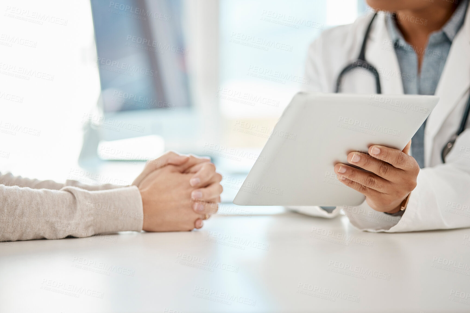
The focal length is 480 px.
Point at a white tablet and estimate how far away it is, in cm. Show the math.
Location: (328, 146)
Endpoints: (233, 201), (436, 96)
Apparent size = sqrt((436 - 233)^2 + (201 - 96)^2) = 229 px
True size: about 27.0 cm
Depth = focal length * true size / apparent size = 480 * 27.0 / 229 = 56.6 cm
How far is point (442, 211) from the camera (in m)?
0.712
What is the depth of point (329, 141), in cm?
56.9
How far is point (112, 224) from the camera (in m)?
0.672
